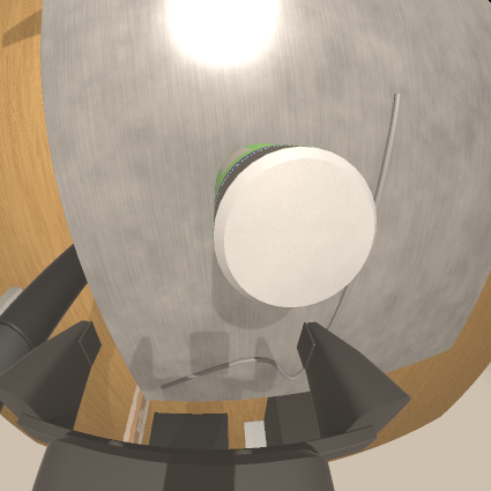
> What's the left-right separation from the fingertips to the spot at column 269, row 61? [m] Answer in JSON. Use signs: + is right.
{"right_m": 0.052}
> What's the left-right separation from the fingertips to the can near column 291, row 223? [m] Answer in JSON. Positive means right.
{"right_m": 0.038}
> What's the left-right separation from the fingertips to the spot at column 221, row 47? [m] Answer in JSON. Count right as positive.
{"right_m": 0.014}
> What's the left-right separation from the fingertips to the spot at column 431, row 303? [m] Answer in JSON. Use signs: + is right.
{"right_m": 0.333}
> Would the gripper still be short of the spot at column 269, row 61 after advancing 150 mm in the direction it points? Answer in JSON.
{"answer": false}
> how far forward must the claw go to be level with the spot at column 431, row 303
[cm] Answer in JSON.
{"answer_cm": 11.3}
